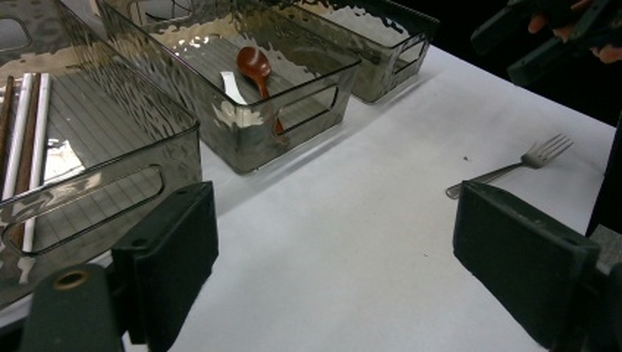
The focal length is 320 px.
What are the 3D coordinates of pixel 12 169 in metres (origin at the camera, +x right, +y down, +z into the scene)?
(-0.236, -0.006, 0.250)

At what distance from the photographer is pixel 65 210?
9.28 inches

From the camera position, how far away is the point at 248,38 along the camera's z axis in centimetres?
43.3

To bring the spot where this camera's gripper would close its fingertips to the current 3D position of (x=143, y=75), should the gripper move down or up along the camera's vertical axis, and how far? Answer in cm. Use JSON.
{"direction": "up", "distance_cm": 8.7}

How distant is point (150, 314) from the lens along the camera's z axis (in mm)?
66

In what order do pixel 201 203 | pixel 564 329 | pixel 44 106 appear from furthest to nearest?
pixel 44 106 → pixel 201 203 → pixel 564 329

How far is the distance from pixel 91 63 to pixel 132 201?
180mm

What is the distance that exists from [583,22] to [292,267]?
29.2 cm

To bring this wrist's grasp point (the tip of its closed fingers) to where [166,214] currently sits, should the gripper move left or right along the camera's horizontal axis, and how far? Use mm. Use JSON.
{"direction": "left", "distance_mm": 44}

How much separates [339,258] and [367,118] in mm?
199

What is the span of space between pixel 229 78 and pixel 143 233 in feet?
1.08

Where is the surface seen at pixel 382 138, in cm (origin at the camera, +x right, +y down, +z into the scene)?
(8.1, -4.3, 36.4)

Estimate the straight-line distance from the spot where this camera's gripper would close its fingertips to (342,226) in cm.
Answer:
16.1

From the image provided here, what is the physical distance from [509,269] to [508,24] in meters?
0.32

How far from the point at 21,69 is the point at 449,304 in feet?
1.54

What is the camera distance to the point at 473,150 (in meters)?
0.38

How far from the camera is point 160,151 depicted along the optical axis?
7.89 inches

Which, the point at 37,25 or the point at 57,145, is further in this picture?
the point at 37,25

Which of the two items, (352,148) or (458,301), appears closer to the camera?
(458,301)

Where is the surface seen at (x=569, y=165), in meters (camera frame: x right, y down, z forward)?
(0.319, -0.014, 0.388)

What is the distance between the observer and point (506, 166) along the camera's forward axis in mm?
366

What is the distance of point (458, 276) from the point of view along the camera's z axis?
25.5 cm

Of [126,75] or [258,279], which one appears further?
[126,75]

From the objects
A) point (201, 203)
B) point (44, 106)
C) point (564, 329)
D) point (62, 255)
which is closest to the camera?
point (564, 329)

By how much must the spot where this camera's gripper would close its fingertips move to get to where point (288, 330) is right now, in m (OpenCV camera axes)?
(-0.024, 0.092, 0.092)

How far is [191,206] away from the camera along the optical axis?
8.2 centimetres

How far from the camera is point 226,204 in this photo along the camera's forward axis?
0.27 m
